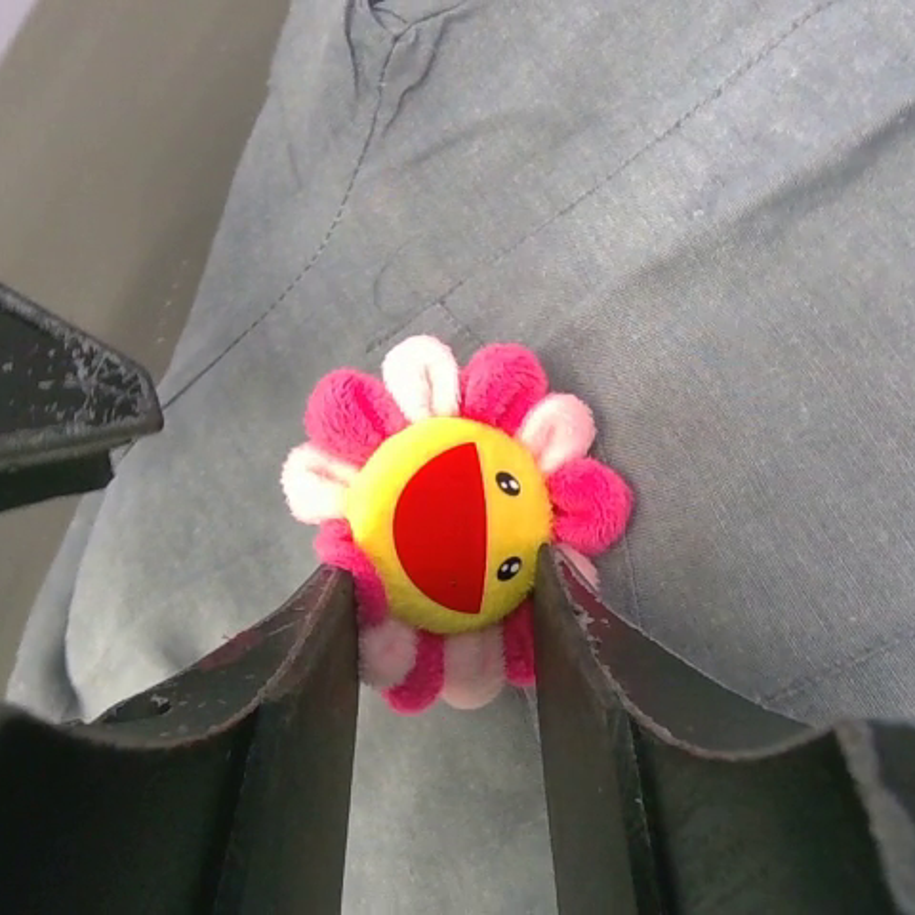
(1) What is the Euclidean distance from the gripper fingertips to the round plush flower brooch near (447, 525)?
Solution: 1.9 centimeters.
